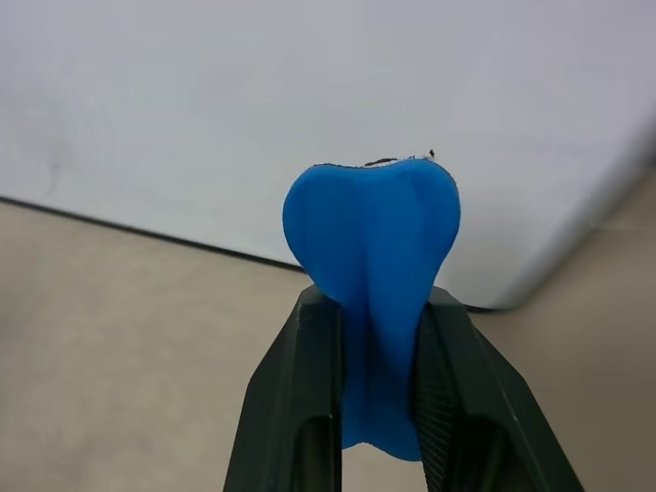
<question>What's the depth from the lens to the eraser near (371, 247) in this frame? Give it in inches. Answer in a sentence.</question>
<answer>Along the camera's viewing axis, the eraser near (371, 247) is 2.9 inches out.</answer>
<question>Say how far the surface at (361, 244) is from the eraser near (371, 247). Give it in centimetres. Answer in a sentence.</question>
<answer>The distance of the surface at (361, 244) from the eraser near (371, 247) is about 0.2 centimetres.</answer>
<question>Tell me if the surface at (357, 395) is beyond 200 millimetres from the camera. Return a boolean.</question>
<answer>False</answer>
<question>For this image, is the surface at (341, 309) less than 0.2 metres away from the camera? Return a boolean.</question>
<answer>True</answer>
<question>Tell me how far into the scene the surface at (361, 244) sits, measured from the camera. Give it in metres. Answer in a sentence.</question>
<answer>From the viewpoint of this photo, the surface at (361, 244) is 0.073 metres away.</answer>
